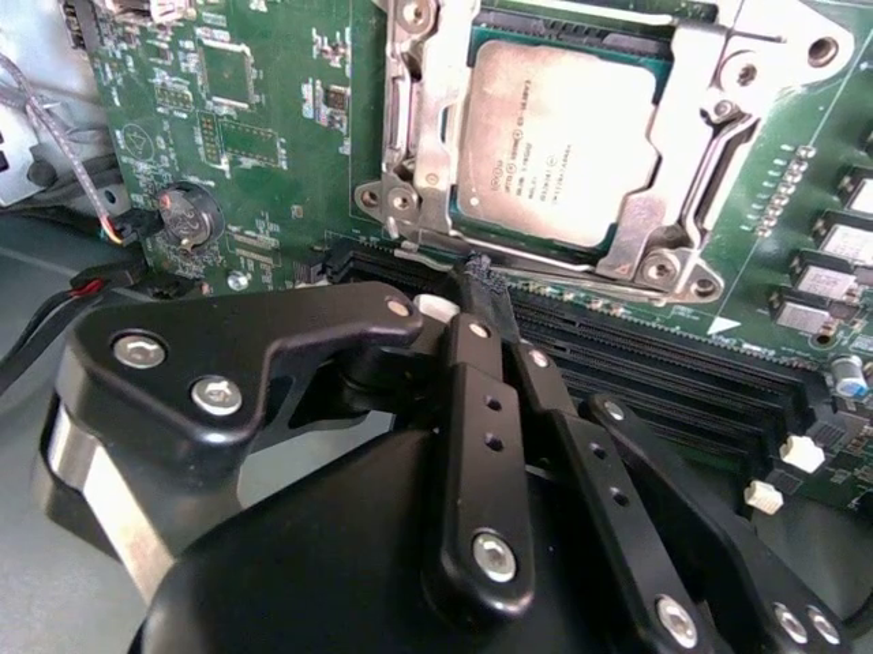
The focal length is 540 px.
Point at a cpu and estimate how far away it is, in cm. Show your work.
Position in the image: (554, 138)
Edges: (462, 128), (655, 164)
Span in the image = √((655 − 462)² + (164 − 128)²) = 196 px
Physical span ≈ 4.5 cm
Depth = focal length × physical span ÷ span in the image = 540 × 4.5 ÷ 196 = 12.4 cm
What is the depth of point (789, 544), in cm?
15.8
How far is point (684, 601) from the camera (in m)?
0.069
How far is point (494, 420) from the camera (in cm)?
9.0
